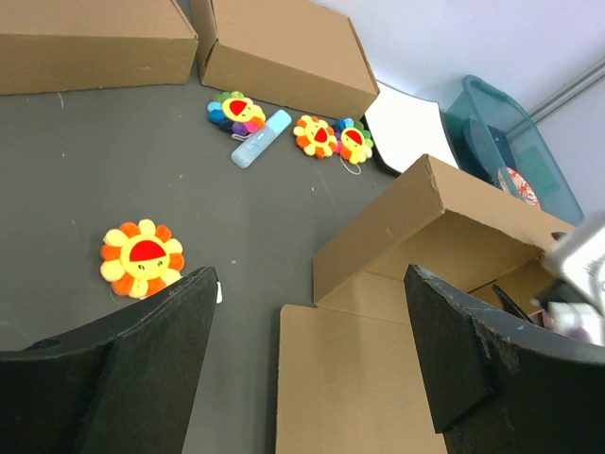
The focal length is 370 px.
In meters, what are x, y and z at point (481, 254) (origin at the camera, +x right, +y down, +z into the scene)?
(0.201, 0.031, 0.425)

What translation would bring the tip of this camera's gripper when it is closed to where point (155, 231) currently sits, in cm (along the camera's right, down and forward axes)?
(-13.4, -1.6, 17.4)

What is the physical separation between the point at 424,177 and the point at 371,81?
1.081 ft

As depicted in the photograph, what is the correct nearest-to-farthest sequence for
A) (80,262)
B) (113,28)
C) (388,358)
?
(80,262) < (113,28) < (388,358)

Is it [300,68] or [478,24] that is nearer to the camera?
[300,68]

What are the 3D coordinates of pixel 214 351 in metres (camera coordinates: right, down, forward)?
(-0.081, 0.107, 0.320)

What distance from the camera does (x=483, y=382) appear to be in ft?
0.27

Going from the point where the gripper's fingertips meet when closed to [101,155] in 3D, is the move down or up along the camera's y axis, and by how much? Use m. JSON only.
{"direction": "up", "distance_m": 0.088}

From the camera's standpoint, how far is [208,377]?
0.31 metres

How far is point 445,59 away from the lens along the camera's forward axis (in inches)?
29.03

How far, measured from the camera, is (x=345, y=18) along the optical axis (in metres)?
0.62

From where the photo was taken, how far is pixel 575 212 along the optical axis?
0.73 meters

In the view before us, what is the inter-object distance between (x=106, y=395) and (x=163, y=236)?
270 mm

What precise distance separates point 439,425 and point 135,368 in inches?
3.48

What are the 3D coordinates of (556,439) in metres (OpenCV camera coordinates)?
(0.042, 0.036, 0.062)

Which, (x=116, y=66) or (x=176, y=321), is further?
(x=116, y=66)

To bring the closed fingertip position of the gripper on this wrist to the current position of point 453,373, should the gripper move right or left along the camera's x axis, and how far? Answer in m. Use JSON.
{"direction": "right", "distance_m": 0.039}

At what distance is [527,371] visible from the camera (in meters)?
0.07

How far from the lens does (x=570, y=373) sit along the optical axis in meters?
0.05

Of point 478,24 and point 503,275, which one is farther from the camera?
point 478,24

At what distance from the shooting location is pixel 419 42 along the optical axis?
0.70 meters

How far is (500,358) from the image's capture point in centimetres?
7.5

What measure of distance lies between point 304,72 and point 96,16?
0.24 meters

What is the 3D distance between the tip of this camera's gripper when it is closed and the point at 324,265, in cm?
24.9

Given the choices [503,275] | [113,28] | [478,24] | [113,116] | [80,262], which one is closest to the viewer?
[80,262]

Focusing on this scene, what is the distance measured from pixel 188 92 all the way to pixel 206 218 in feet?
0.57

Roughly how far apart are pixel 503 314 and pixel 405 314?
380mm
